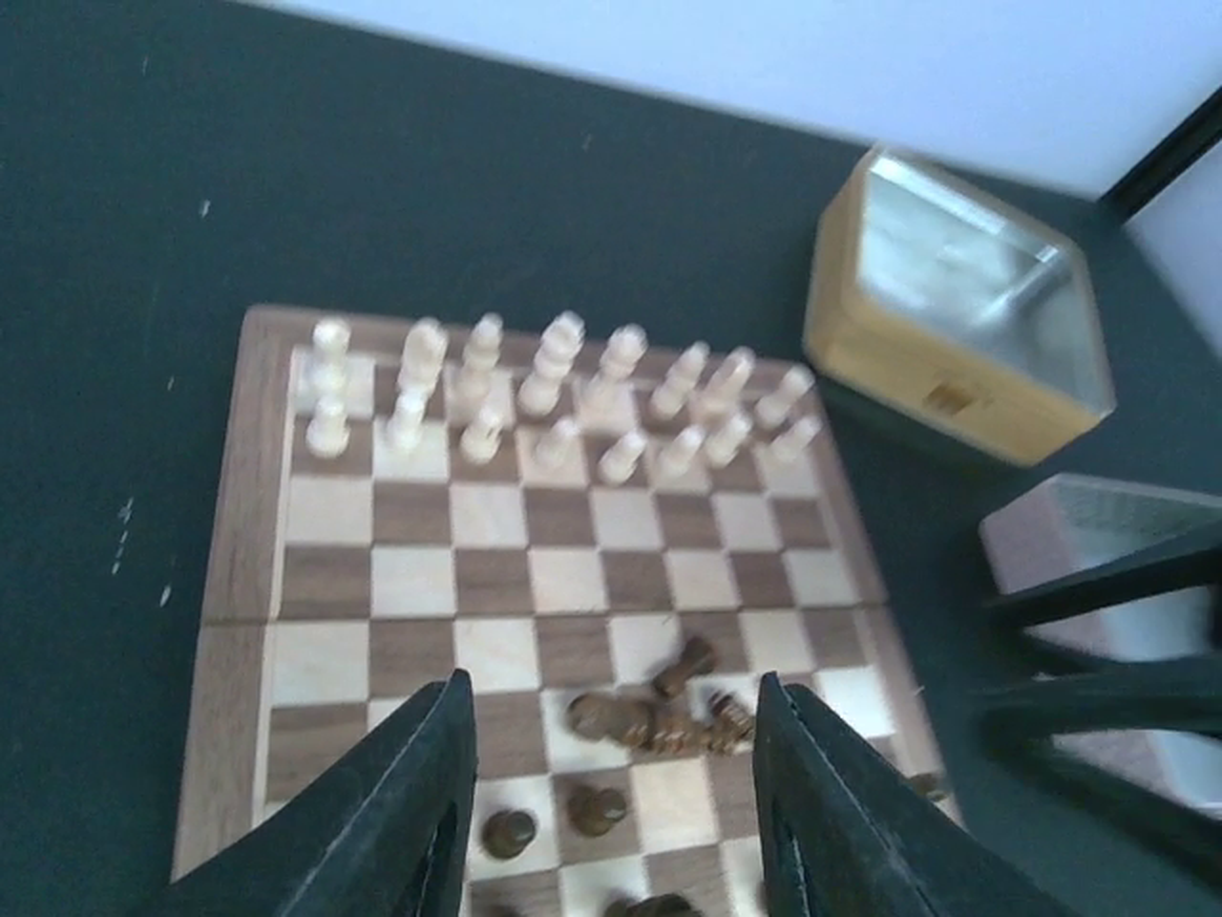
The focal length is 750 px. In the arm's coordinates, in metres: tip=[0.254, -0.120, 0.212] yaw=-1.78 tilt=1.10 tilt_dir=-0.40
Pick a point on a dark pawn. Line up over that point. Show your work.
Dark pawn: at (510, 830)
Where the gripper would land: (405, 887)
Gap right in the image: about 0.026 m
Gap up in the image: about 0.014 m
Image right, in the arm's axes = (cos(yaw), sin(yaw)) = (cos(-1.78), sin(-1.78)) = (-0.208, -0.978)
Image up, in the arm's axes = (-sin(yaw), cos(yaw)) = (0.978, -0.208)
Move = gap right * image right + gap up * image up = 0.026 * (-0.208, -0.978) + 0.014 * (0.978, -0.208) = (0.008, -0.028) m
New position = tip + move = (0.254, -0.120) + (0.008, -0.028) = (0.262, -0.148) m
Distance to move = sqrt(0.008^2 + (-0.028)^2) = 0.029 m
Already lined up (within 0.02 m)? 0.029 >= 0.02, so no
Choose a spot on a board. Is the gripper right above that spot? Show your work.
Board: at (371, 572)
Where the gripper would land: (405, 887)
Gap right in the image: about -0.032 m
Gap up in the image: about 0.099 m
Image right, in the arm's axes = (cos(yaw), sin(yaw)) = (cos(-1.78), sin(-1.78)) = (-0.208, -0.978)
Image up, in the arm's axes = (-sin(yaw), cos(yaw)) = (0.978, -0.208)
Move = gap right * image right + gap up * image up = -0.032 * (-0.208, -0.978) + 0.099 * (0.978, -0.208) = (0.103, 0.011) m
New position = tip + move = (0.254, -0.120) + (0.103, 0.011) = (0.357, -0.109) m
Distance to move = sqrt(0.103^2 + 0.011^2) = 0.104 m
Lined up (within 0.02 m)? 0.104 >= 0.02, so no
